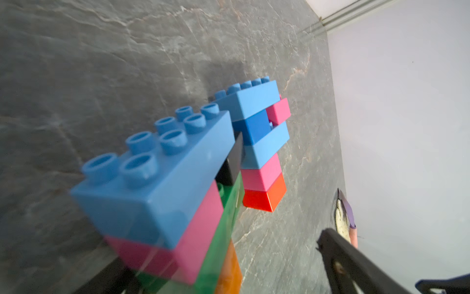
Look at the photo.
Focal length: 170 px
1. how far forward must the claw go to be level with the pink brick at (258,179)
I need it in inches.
1.7 inches
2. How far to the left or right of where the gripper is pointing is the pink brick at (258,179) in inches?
Right: 0.7 inches
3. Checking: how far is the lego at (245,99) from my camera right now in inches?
4.8 inches
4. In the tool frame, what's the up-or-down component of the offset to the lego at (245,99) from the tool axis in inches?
Up: 2.4 inches
